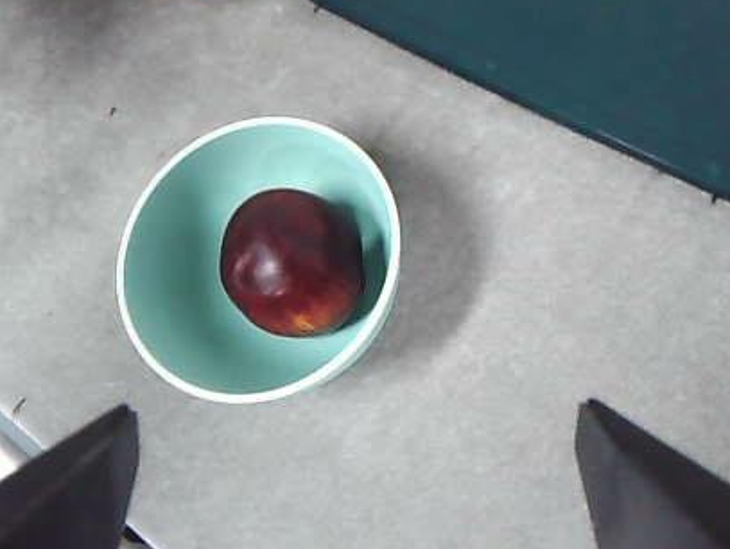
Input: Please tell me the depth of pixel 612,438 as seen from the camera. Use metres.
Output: Depth: 0.108 metres.
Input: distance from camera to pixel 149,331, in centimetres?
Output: Looks like 32.1 centimetres.
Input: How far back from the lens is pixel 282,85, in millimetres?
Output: Pixel 282,85 sits about 408 millimetres away.
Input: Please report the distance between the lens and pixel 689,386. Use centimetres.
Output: It's roughly 32.0 centimetres from the lens.
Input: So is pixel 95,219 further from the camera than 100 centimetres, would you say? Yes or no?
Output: No.
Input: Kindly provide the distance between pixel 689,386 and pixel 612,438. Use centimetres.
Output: 23.2 centimetres or so.
